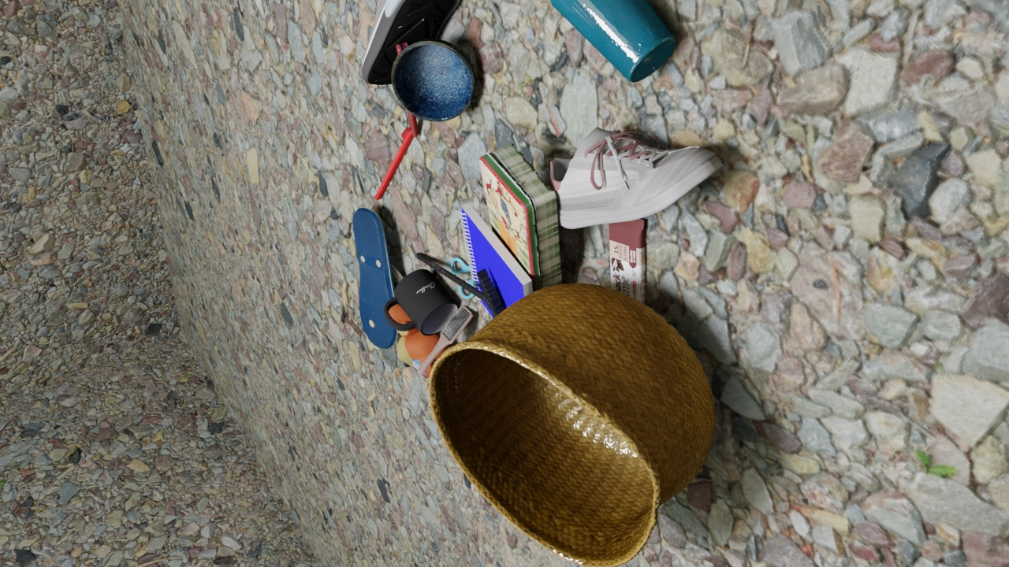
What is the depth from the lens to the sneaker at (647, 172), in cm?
77.0
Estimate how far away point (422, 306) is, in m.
1.191
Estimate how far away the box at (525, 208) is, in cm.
91.6
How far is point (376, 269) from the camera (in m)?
1.344
